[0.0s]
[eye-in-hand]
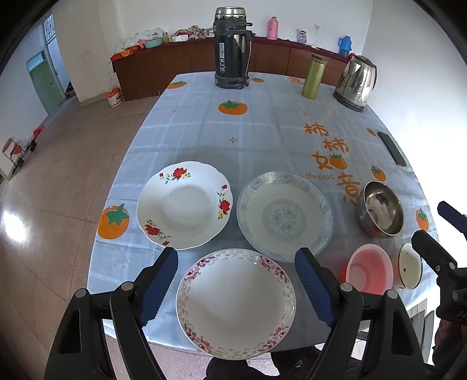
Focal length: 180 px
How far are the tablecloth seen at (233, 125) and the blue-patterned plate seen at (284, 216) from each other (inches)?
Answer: Approx. 11.2 inches
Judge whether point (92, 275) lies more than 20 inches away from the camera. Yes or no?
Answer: No
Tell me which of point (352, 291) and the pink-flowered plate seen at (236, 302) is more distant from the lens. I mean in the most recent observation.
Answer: The pink-flowered plate seen at (236, 302)
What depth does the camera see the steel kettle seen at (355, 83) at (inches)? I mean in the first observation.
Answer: Approx. 19.2 inches
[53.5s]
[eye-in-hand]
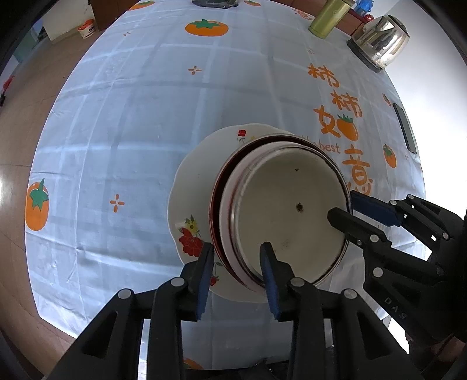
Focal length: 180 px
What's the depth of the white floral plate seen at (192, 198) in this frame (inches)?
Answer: Approx. 6.3 inches
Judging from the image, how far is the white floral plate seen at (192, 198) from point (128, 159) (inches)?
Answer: Approx. 4.2 inches
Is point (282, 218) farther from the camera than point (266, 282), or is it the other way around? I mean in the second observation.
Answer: Point (282, 218)
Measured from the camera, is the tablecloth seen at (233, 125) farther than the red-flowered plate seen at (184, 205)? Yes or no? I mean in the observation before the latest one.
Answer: Yes
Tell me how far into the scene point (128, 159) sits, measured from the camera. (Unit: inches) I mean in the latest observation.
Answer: Approx. 7.3 inches
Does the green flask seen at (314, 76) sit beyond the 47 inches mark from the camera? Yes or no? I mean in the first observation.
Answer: No
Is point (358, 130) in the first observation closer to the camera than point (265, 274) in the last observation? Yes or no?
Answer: No
